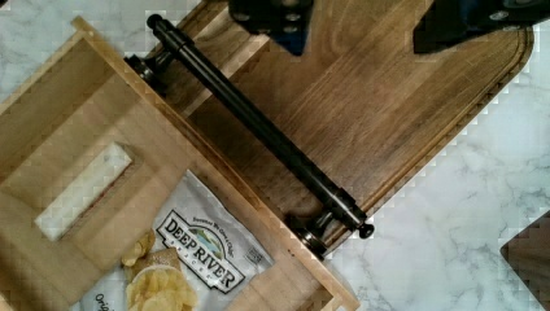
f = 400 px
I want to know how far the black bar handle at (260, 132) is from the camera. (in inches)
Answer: ~15 inches
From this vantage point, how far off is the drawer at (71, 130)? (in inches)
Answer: ~18 inches
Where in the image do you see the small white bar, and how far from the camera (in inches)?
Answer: (82, 191), 16 inches
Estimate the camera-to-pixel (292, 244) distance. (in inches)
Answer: ~13 inches
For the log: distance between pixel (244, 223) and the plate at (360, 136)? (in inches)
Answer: not in this picture
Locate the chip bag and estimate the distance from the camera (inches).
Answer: (200, 250), 15 inches
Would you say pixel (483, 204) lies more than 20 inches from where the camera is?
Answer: nope
